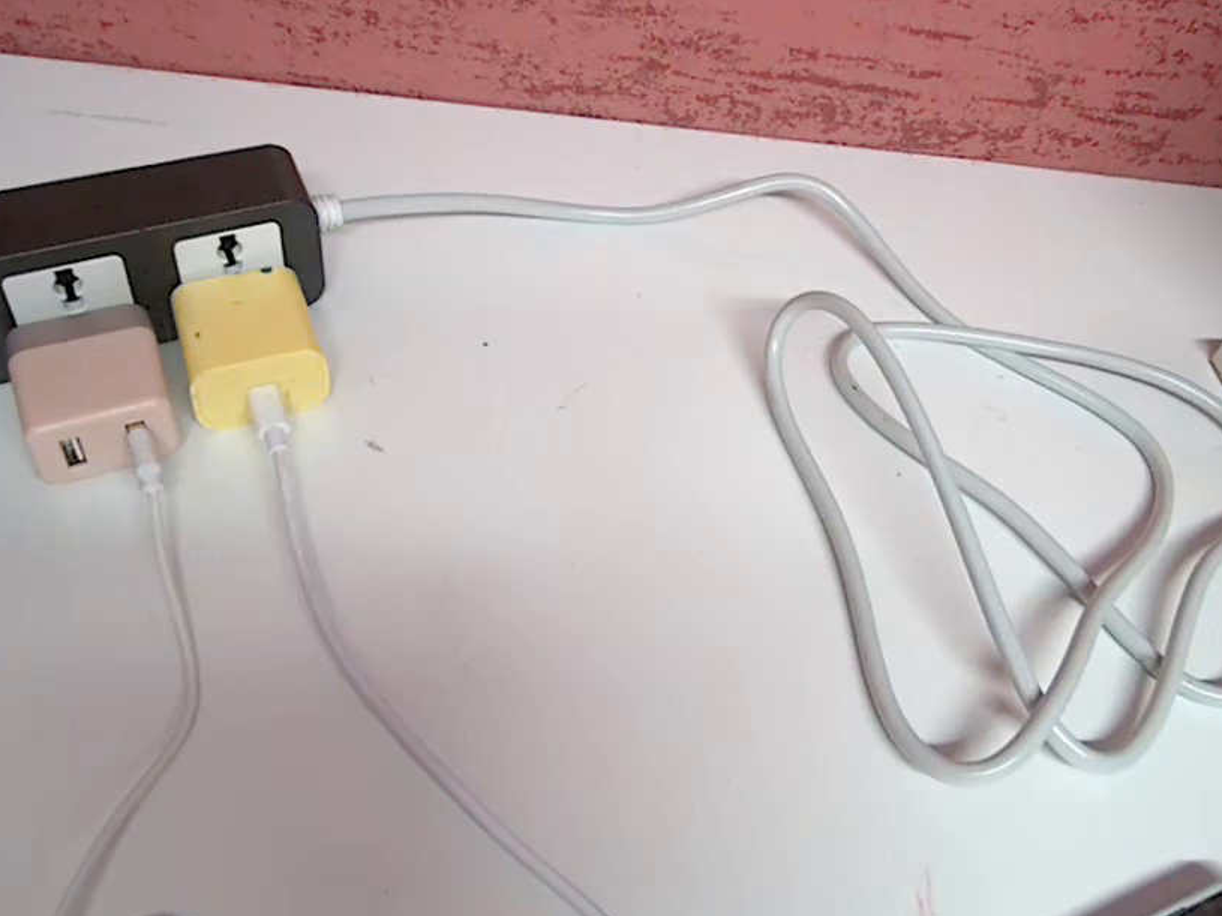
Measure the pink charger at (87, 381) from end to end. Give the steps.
Physical span ≈ 5.3 cm
Edge pixels: (69, 309), (112, 473)
Span in the image = sqrt((112 - 69)^2 + (473 - 309)^2) = 170 px
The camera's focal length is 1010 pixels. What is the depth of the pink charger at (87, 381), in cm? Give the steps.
Distance = focal length * physical span / span in the image = 1010 * 5.3 / 170 = 31.5 cm
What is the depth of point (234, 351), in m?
0.326
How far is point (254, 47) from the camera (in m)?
0.452
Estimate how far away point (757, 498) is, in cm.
36.0
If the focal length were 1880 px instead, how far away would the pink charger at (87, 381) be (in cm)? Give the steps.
Distance = focal length * physical span / span in the image = 1880 * 5.3 / 170 = 58.6 cm
